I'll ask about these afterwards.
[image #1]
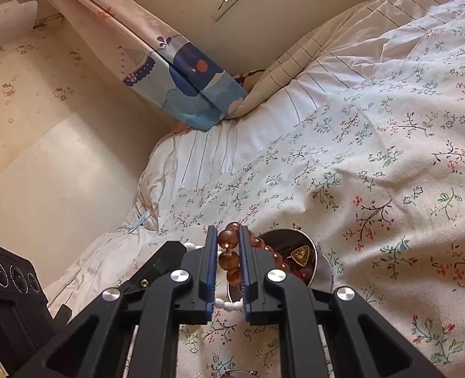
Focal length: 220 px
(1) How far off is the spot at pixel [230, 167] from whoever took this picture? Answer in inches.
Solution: Approximately 25.3in
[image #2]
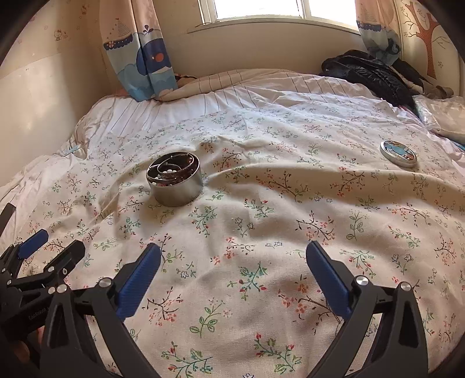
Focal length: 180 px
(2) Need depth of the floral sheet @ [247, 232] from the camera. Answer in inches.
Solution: Approximately 9.2in
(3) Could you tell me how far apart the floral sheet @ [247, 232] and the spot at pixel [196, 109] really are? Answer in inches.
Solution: Approximately 23.8in
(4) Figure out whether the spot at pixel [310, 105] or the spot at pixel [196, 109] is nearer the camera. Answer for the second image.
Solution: The spot at pixel [310, 105]
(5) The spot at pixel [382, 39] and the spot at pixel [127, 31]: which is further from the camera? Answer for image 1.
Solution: The spot at pixel [127, 31]
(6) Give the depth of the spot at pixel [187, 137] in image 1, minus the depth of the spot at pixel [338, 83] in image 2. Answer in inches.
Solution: 11.6in
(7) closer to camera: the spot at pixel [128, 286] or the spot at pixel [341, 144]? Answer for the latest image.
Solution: The spot at pixel [128, 286]
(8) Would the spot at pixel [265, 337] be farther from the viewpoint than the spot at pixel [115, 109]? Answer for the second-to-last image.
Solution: No
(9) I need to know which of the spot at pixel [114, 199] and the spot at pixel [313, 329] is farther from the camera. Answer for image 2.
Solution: The spot at pixel [114, 199]
